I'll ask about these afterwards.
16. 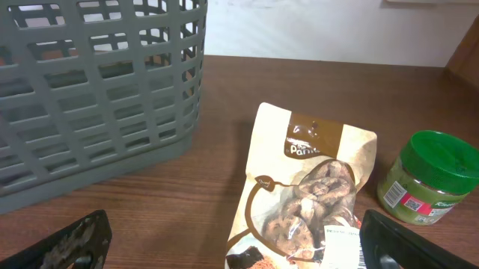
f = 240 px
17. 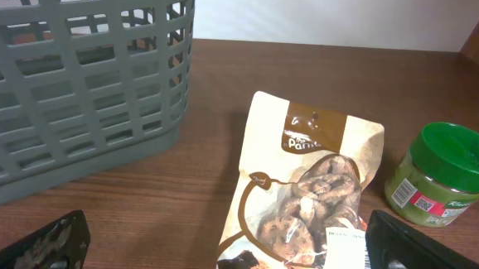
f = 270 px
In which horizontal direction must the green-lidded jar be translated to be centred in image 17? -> left
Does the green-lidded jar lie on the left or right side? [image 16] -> right
